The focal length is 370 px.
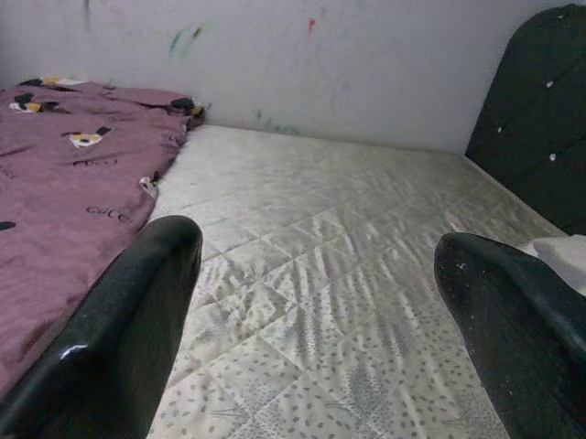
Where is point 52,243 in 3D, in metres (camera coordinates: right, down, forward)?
(-0.402, 0.038, 0.618)

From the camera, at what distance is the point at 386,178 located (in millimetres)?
1124

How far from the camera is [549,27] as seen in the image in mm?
1081

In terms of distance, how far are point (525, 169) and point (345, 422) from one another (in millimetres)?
1012

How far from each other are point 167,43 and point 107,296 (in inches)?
52.15

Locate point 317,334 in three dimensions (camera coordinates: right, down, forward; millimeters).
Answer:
(34, 172, 563)

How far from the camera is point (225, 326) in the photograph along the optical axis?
55.1 cm

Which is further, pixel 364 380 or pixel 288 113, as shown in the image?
pixel 288 113

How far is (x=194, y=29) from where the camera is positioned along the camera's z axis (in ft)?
3.871

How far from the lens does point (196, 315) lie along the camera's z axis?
0.559 metres

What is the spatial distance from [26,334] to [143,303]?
1.638 feet

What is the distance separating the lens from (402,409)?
476 millimetres

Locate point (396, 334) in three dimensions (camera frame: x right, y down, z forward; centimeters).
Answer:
(16.0, 17.9, 58.7)

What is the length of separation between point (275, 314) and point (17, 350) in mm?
328

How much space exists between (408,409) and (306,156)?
0.840m

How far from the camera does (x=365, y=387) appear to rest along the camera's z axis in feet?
1.627

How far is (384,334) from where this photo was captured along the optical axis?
1.914 feet

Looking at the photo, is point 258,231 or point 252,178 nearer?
point 258,231

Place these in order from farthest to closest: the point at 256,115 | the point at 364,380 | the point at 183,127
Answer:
the point at 256,115, the point at 183,127, the point at 364,380

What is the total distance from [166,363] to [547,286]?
0.253 feet

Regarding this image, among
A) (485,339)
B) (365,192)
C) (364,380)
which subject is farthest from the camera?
(365,192)

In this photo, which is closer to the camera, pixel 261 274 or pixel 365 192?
pixel 261 274

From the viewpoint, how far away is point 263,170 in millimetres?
1041
